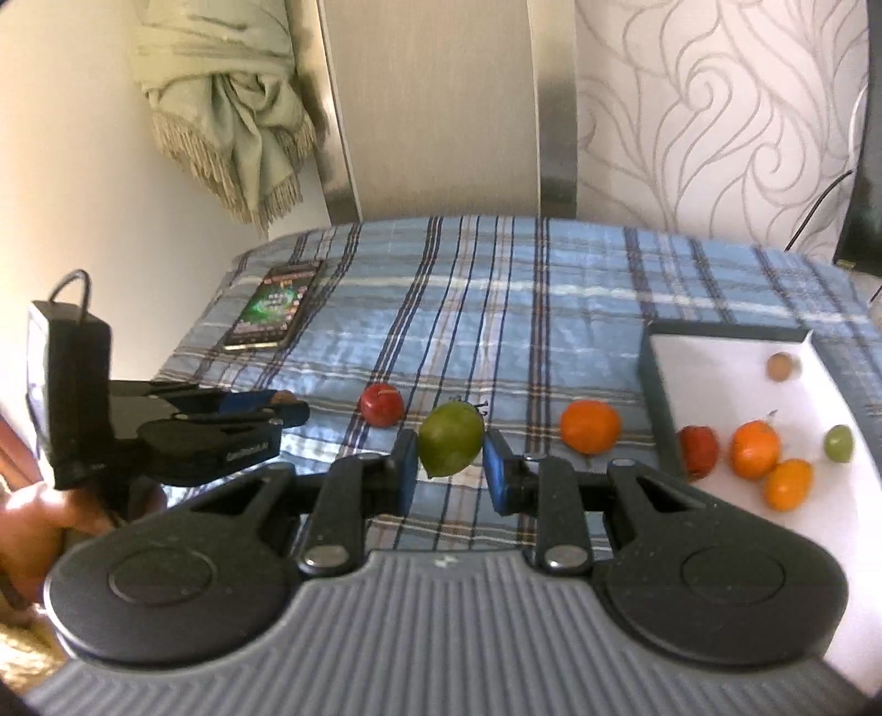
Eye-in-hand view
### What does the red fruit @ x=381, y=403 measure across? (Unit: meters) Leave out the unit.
0.030

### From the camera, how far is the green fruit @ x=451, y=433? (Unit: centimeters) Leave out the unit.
14.2

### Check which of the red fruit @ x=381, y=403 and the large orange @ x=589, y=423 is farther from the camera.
red fruit

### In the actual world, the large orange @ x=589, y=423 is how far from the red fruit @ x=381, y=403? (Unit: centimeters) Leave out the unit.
13.8

